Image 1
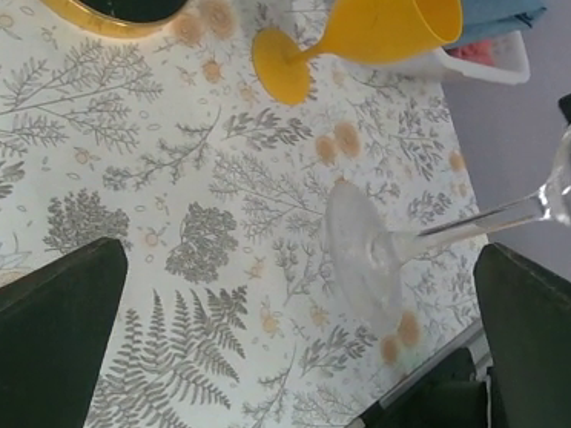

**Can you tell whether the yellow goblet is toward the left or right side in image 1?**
right

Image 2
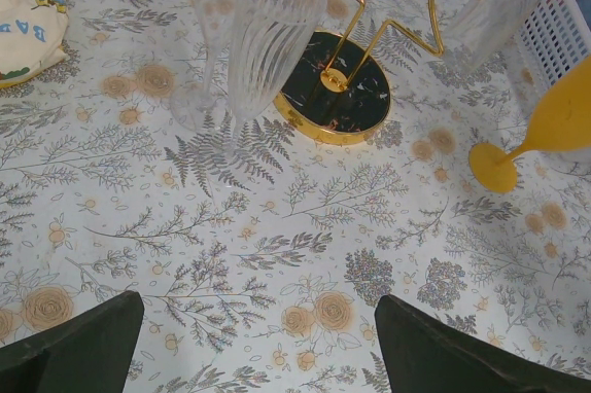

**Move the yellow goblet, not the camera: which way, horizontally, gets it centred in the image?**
left

